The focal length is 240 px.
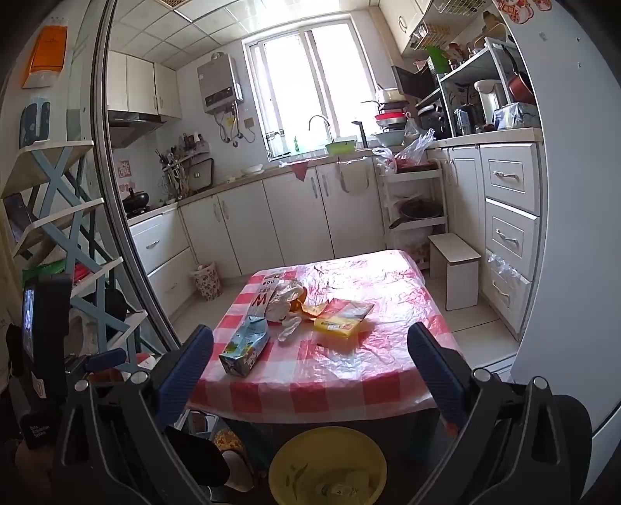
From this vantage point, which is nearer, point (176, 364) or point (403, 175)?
point (176, 364)

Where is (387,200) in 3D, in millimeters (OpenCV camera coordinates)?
(444, -349, 1307)

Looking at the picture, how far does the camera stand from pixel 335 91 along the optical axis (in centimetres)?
173.7

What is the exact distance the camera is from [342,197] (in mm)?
1530

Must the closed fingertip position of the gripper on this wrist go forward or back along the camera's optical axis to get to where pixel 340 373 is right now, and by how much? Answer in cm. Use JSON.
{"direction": "forward", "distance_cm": 21.4}

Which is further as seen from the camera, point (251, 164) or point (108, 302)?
point (251, 164)

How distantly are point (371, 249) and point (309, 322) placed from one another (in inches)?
48.71

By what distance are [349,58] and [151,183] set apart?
228.4 cm

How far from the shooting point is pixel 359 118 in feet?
5.864

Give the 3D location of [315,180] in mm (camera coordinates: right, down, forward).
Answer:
(34, -529, 1511)

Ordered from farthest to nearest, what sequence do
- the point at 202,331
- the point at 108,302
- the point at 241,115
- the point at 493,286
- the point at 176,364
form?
the point at 241,115
the point at 493,286
the point at 108,302
the point at 202,331
the point at 176,364

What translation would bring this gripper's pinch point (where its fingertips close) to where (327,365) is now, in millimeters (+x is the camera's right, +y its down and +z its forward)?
(27, 137, 240)

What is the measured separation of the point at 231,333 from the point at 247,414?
21.2cm

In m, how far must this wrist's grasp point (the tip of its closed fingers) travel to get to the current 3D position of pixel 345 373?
0.260

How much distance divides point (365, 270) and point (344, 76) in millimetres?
1959

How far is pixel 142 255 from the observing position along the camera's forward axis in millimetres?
1281

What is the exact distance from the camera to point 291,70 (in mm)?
1701

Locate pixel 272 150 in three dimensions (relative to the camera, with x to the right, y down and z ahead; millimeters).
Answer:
(-354, -1018, 2032)

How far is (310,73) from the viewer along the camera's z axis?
5.575 ft

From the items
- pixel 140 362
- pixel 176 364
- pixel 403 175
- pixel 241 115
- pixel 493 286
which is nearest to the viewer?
pixel 176 364

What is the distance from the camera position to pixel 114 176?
0.540 metres

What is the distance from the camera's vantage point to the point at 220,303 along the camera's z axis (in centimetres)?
166.0

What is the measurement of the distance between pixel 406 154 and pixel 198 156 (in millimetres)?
1862

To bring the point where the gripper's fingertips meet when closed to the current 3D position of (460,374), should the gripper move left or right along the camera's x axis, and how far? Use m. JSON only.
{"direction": "right", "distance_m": 0.055}

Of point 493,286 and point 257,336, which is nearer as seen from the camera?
point 257,336

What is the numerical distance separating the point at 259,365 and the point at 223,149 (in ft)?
7.074

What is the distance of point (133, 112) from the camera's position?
114.7cm
